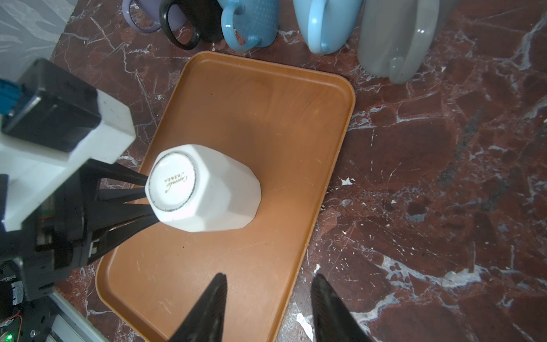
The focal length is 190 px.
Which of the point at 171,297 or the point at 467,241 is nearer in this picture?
the point at 467,241

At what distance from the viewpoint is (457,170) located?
0.203 metres

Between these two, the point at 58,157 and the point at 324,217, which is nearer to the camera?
the point at 58,157

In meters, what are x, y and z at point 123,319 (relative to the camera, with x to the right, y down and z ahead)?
(-0.193, 0.186, 0.259)

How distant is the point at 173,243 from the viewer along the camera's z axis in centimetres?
27.1

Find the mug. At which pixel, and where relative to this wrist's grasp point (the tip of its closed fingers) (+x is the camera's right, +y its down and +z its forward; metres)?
[204, 189], offset (-0.047, -0.038, 0.055)

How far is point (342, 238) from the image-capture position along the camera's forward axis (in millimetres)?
219

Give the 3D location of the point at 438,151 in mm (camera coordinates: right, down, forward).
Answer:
(189, -22, 210)

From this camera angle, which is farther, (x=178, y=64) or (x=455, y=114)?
(x=178, y=64)

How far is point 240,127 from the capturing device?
0.914 ft

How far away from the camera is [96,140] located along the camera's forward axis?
4.31 inches

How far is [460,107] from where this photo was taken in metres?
0.213

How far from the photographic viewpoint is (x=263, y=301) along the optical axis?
22.5 cm

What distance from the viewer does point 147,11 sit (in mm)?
317

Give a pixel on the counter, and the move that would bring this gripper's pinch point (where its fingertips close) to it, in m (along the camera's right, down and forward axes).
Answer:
(444,207), offset (0.186, -0.016, 0.105)

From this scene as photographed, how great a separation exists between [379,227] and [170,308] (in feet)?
0.912

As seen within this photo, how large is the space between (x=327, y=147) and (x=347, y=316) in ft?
0.643

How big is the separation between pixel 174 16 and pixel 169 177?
0.323 m

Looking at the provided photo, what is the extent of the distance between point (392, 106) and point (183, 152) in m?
0.240
